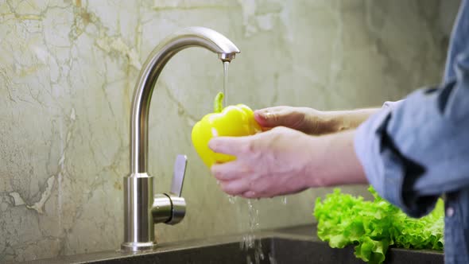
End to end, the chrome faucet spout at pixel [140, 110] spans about 1.0 ft.
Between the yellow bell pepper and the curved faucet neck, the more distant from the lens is the curved faucet neck.
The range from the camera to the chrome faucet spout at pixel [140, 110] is 4.4 ft.
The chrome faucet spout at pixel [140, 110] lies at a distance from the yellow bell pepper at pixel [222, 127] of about 0.8 ft.
